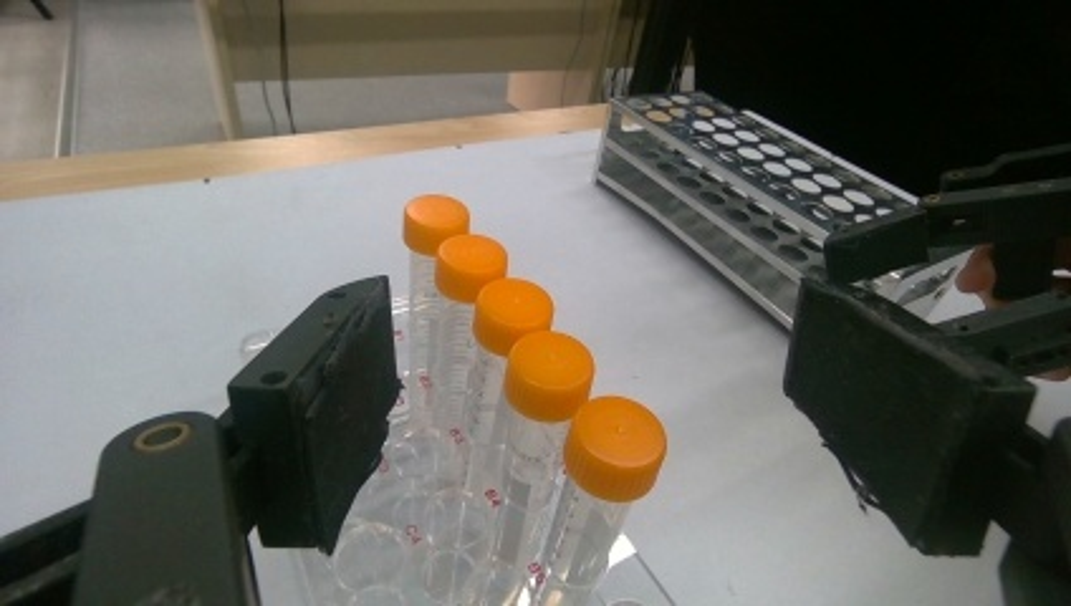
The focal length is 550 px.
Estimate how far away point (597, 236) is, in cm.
40.1
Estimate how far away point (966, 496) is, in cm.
7.0
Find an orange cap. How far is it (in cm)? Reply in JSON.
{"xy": [615, 443], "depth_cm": 11.2}
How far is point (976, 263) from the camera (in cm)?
22.3
